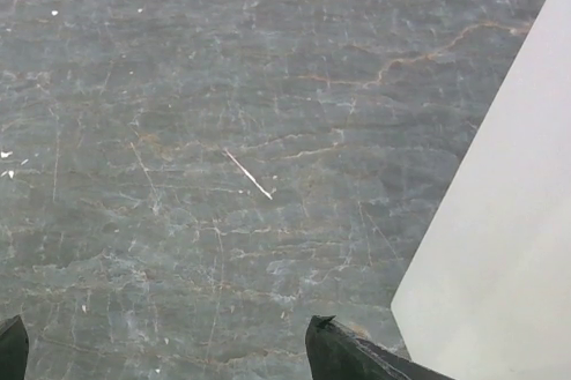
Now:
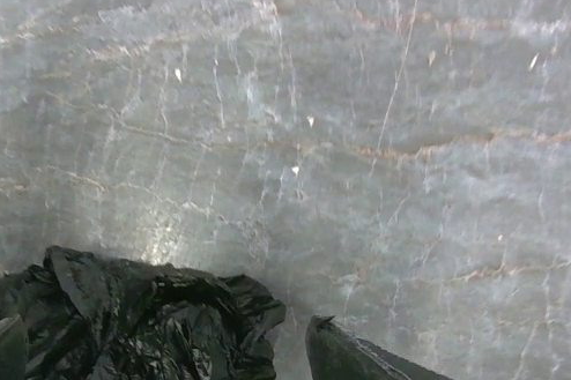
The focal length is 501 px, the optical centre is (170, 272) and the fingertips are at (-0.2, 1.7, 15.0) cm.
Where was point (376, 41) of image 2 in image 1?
[202, 297]
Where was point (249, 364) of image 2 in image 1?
out of view
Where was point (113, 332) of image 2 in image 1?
out of view
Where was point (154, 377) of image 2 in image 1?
out of view
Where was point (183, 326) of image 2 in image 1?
out of view
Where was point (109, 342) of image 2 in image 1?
out of view
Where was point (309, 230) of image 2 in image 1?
out of view
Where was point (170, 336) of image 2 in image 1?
out of view
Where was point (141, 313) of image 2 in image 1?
out of view
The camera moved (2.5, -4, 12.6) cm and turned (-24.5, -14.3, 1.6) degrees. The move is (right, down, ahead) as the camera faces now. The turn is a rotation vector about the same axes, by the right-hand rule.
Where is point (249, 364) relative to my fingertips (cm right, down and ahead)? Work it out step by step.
In image 1: out of view, so can't triangulate
Estimated depth ≈ 20.2 cm
Right of the camera = (x - centre x) · depth / focal length = (249 - 170) · 20.2 / 501 = 3.2 cm
Down from the camera = (y - centre y) · depth / focal length = (364 - 272) · 20.2 / 501 = 3.7 cm
Offset = (right, down, depth) - fingertips = (3.2, 3.7, 20.2) - (-0.2, 1.7, 15.0) = (3.4, 2.0, 5.2) cm
Is that point where the fingertips would close? no
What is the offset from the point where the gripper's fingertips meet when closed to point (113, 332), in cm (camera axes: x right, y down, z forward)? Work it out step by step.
In image 1: out of view, so can't triangulate
Estimated depth ≈ 21.1 cm
Right of the camera = (x - centre x) · depth / focal length = (113 - 170) · 21.1 / 501 = -2.4 cm
Down from the camera = (y - centre y) · depth / focal length = (332 - 272) · 21.1 / 501 = 2.5 cm
Offset = (right, down, depth) - fingertips = (-2.4, 2.5, 21.1) - (-0.2, 1.7, 15.0) = (-2.2, 0.8, 6.1) cm
Is that point where the fingertips would close? no
